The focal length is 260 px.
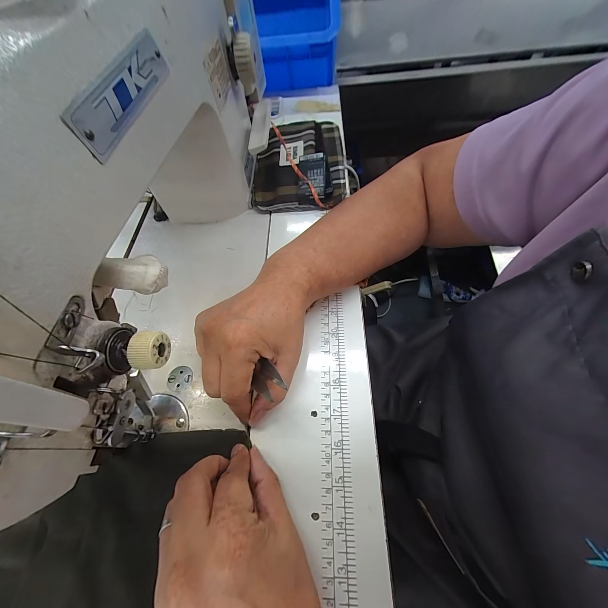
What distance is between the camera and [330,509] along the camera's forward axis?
19.5 centimetres

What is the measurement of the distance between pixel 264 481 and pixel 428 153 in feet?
1.15

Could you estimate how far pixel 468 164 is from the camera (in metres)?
0.24

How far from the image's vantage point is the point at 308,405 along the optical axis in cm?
23.2

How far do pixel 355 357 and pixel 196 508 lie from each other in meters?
0.16

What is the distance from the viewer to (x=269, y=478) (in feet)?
0.63

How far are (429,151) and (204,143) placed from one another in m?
0.24

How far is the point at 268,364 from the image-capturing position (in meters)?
0.20

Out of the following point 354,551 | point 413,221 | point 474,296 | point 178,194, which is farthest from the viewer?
point 474,296

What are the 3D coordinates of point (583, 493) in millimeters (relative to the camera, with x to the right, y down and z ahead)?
(150, 101, 141)

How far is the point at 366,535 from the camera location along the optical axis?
0.19m

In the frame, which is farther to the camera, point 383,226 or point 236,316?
point 383,226

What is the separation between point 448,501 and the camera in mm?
275

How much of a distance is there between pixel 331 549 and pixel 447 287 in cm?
109.2

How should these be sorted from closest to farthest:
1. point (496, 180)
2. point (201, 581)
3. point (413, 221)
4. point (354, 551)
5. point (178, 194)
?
1. point (201, 581)
2. point (354, 551)
3. point (496, 180)
4. point (413, 221)
5. point (178, 194)

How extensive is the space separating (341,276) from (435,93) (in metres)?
0.73

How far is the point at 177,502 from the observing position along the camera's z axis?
0.15 metres

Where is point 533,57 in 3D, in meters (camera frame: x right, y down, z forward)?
(0.538, -0.577, 0.617)

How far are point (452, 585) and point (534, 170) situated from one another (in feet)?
1.36

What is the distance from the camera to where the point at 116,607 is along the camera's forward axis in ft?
0.58

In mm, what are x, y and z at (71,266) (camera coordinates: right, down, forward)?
(-103, -16, 116)

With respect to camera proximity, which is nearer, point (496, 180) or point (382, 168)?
point (496, 180)

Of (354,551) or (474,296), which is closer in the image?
(354,551)
